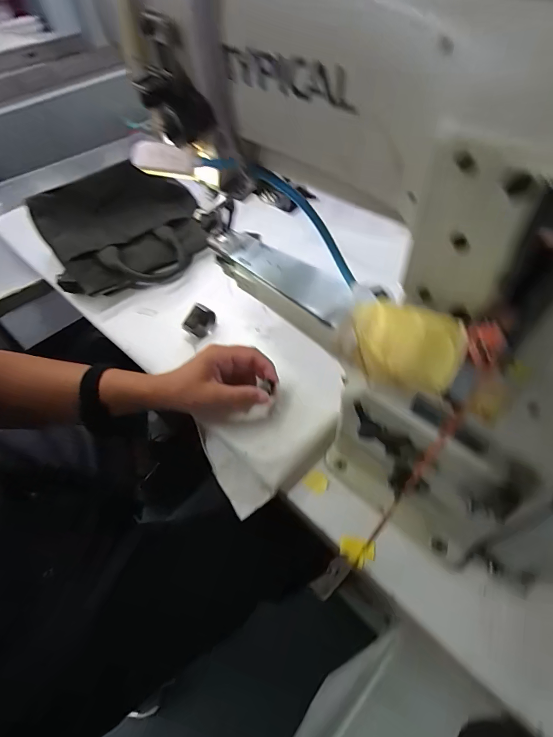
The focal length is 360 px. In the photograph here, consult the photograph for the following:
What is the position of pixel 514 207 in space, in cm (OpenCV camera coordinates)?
(9.2, -6.2, 13.9)

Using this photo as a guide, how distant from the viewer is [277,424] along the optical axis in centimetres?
42.8

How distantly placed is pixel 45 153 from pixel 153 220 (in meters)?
0.902

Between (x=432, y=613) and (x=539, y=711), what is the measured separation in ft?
0.293

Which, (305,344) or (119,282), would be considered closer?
(305,344)

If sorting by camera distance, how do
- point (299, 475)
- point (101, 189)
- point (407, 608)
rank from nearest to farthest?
point (407, 608) < point (299, 475) < point (101, 189)

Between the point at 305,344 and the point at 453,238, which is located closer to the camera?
the point at 453,238

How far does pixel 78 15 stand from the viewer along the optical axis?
160.3 cm

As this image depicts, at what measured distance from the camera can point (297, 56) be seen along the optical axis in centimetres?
19.0

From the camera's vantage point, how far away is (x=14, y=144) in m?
1.190

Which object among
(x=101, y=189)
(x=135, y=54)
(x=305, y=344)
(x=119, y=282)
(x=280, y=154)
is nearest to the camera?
(x=280, y=154)

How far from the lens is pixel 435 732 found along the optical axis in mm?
584

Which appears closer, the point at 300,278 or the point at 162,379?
the point at 300,278

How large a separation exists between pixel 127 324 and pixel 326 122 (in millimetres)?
454

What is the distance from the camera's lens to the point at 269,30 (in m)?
0.193

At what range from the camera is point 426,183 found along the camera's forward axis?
0.169 m

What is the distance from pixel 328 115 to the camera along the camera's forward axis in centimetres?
19.8

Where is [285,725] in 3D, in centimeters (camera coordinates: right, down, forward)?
(1.5, 59.2, 59.9)

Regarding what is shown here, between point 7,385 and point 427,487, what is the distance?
482 mm

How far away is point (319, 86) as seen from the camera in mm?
192

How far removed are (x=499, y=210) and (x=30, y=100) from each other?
5.427ft

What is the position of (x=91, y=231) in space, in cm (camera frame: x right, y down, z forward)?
(-30.9, -22.9, 60.6)

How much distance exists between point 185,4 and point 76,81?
143.6cm
